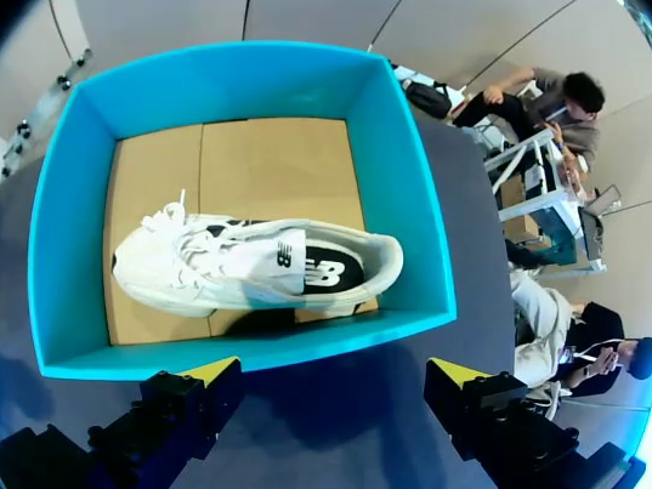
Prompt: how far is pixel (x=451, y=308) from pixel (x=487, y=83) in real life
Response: My estimate is 212.2 cm.

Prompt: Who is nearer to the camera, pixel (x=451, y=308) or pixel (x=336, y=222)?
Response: The nearer one is pixel (x=451, y=308).

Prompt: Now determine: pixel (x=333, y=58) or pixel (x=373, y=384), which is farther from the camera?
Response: That's pixel (x=373, y=384).

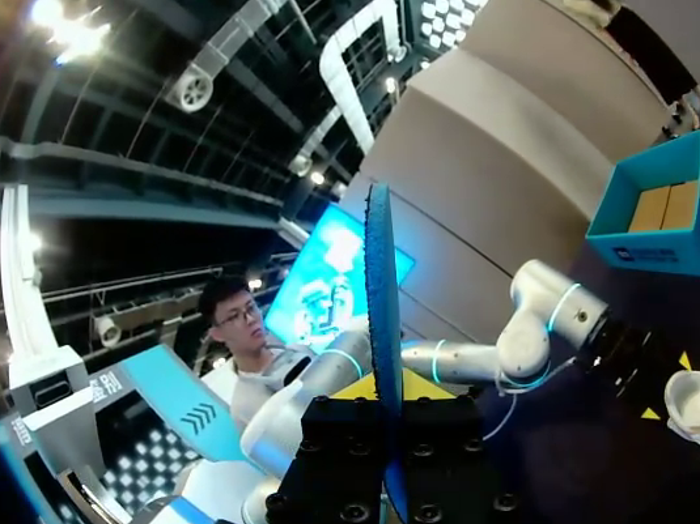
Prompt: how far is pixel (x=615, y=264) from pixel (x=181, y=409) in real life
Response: My estimate is 285.4 cm.

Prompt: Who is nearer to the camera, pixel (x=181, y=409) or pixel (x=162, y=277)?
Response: The nearer one is pixel (x=181, y=409).

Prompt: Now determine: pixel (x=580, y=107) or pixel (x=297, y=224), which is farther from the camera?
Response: That's pixel (x=297, y=224).

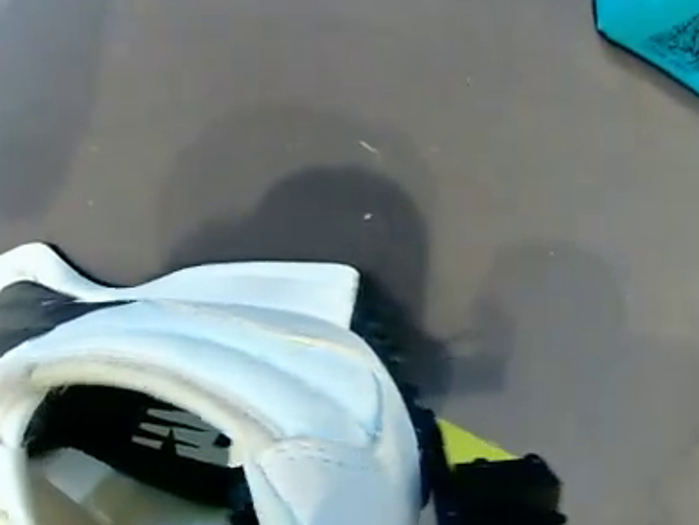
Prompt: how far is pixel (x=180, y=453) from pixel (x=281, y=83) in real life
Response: My estimate is 14.2 cm.

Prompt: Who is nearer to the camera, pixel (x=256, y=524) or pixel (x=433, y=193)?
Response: The nearer one is pixel (x=256, y=524).

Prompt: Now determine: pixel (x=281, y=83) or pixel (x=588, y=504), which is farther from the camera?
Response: That's pixel (x=588, y=504).

